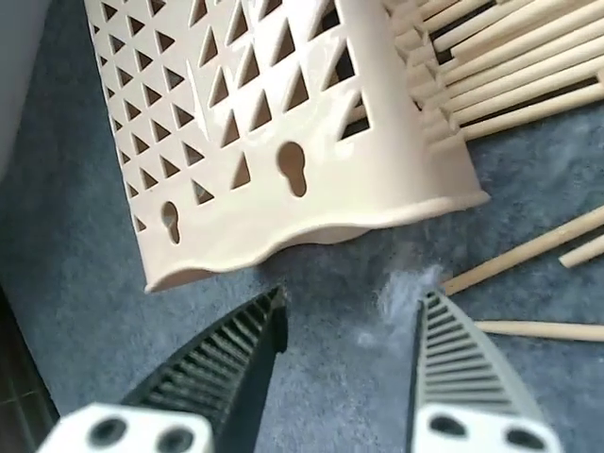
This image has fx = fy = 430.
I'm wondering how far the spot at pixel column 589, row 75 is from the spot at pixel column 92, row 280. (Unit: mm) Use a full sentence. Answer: The 3D distance between the spot at pixel column 92, row 280 and the spot at pixel column 589, row 75 comes to 407 millimeters.
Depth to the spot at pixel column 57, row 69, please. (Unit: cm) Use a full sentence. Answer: Relative to the camera, the spot at pixel column 57, row 69 sits at a depth of 38.4 centimeters.
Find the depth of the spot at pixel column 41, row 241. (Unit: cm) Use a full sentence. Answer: The depth of the spot at pixel column 41, row 241 is 46.4 centimeters.
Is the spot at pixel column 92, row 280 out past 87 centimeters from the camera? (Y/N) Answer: N
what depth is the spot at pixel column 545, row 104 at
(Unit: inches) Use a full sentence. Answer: The spot at pixel column 545, row 104 sits 6.2 inches from the camera.
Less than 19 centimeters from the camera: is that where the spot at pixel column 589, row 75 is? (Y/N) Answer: Y
